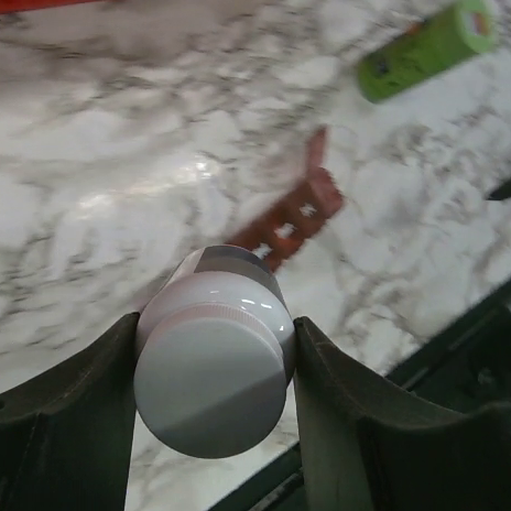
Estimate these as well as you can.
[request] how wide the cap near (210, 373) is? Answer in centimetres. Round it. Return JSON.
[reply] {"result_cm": 4}
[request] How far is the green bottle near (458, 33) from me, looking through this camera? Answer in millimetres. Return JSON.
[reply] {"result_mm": 330}
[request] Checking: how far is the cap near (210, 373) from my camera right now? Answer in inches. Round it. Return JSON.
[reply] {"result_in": 4}
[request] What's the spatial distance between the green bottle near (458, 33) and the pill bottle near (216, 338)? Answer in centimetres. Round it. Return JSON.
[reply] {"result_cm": 35}
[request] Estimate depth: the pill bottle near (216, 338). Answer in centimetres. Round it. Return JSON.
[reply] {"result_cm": 11}
